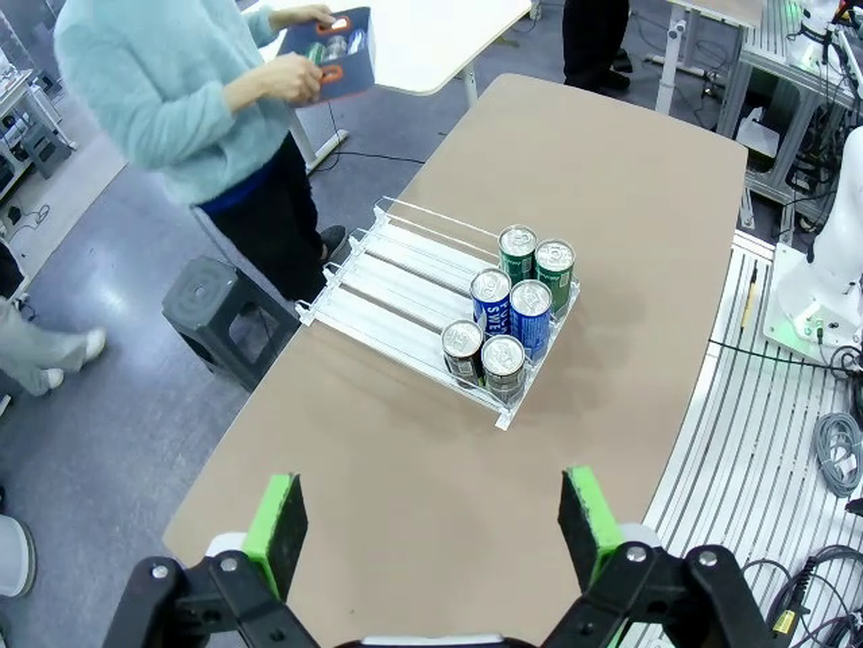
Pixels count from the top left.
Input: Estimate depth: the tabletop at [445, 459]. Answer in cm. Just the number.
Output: 64.4
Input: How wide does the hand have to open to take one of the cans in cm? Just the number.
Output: 4.9
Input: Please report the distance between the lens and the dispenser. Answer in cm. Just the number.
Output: 79.6
